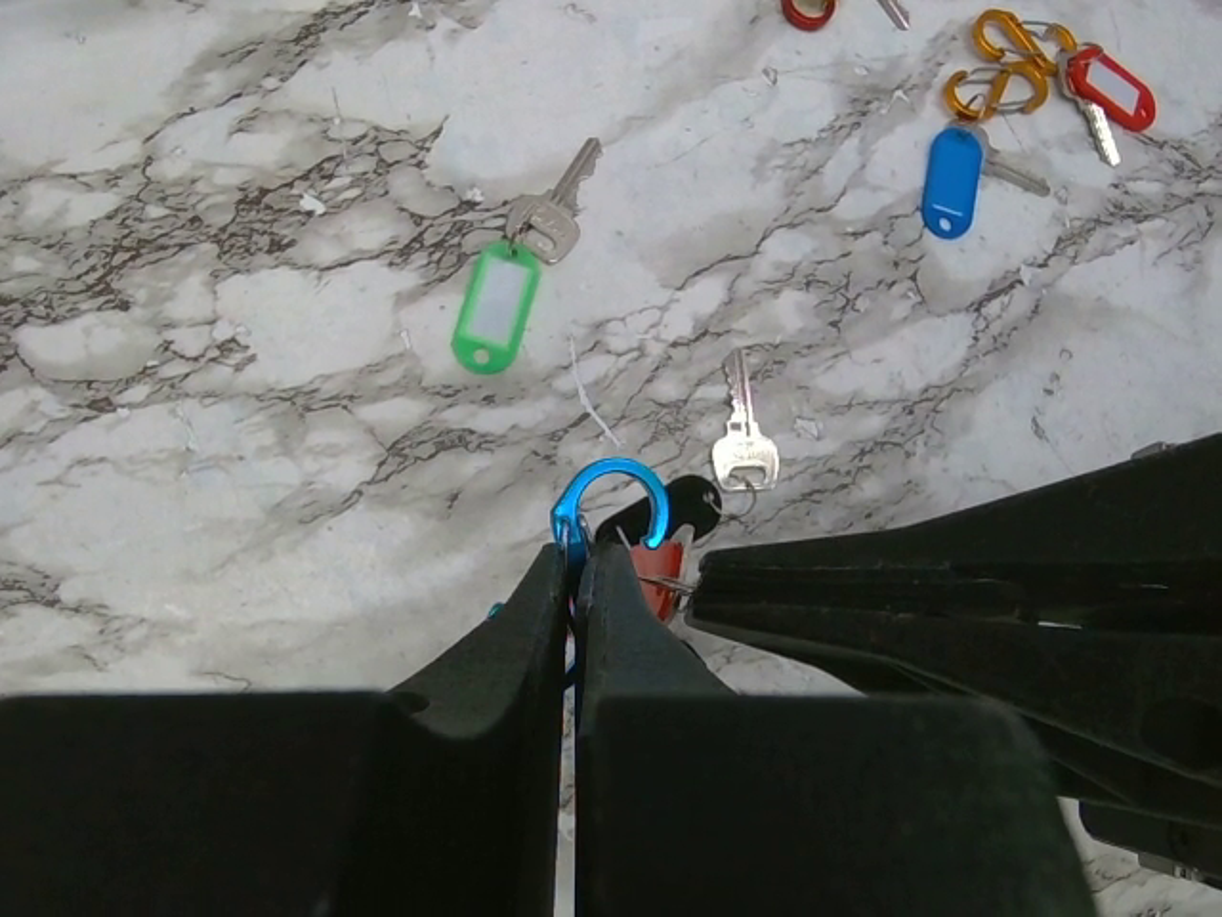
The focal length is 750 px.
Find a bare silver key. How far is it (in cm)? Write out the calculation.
Position in the image: (745, 453)
Edges: (745, 363), (745, 490)
Apparent size = 490 - 363 = 127 px
Actual size ≈ 4.7 cm
Depth = focal length × actual size / apparent size = 750 × 4.7 / 127 = 27.8 cm
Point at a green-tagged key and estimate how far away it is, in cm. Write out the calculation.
Position in the image: (489, 329)
Edges: (477, 370), (515, 244)
Apparent size = √((515 - 477)² + (370 - 244)²) = 132 px
Actual size ≈ 4.7 cm
Depth = focal length × actual size / apparent size = 750 × 4.7 / 132 = 26.7 cm
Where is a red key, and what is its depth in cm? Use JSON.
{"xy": [1096, 77], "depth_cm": 32.7}
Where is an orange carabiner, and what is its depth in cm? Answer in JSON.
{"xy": [995, 104], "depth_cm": 31.2}
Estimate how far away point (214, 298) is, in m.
0.244
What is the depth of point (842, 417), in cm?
28.0
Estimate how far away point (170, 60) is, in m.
0.253
